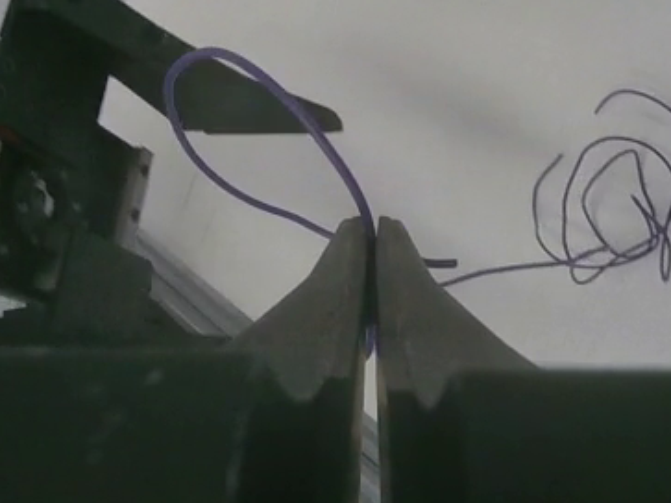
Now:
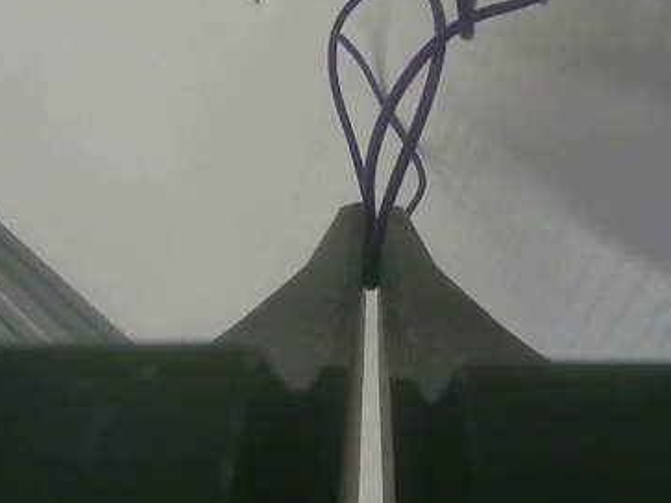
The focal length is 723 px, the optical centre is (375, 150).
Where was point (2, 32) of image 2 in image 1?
hidden
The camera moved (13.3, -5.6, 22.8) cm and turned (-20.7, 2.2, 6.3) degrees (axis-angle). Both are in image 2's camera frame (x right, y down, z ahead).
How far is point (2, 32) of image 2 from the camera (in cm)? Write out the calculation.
Same point in image 1: hidden, so can't triangulate
Depth by eye ≈ 29.5 cm
